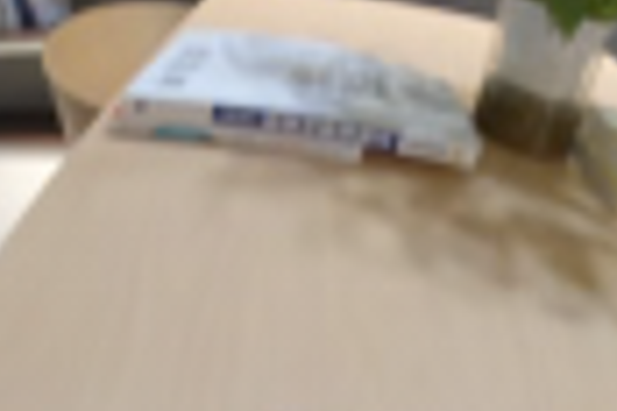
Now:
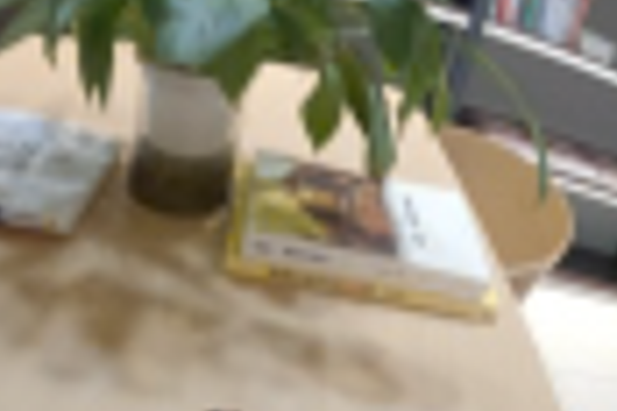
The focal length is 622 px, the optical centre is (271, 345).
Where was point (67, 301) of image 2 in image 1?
[514, 238]
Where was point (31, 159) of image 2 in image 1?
[387, 88]
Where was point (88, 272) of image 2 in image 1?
[510, 210]
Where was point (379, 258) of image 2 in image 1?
out of view
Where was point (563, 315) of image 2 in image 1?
out of view
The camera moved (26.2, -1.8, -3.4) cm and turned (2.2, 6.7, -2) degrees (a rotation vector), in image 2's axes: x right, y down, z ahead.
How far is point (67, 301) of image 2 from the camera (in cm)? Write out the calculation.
Match in image 1: (514, 238)
Lens distortion: too large to triangulate
Estimated depth ~ 43.2 cm
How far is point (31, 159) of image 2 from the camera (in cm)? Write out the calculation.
Match in image 1: (387, 88)
Lens distortion: too large to triangulate
Estimated depth ~ 51.7 cm
